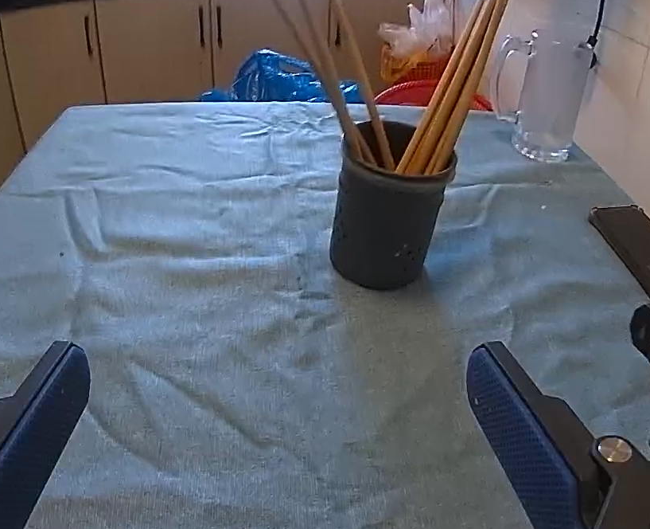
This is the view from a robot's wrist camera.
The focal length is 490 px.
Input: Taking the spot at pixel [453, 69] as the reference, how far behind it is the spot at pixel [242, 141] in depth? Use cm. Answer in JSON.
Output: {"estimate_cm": 20.2}
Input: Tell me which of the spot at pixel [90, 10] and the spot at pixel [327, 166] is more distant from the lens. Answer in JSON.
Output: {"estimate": "spot at pixel [90, 10]"}
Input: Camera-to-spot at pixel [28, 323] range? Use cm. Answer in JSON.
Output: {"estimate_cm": 30.3}
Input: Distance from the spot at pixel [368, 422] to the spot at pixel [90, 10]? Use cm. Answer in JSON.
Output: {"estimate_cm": 151.4}
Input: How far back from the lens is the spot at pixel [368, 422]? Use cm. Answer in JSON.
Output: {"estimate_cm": 28.0}
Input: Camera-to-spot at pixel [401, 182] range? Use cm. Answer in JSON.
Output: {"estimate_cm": 30.8}
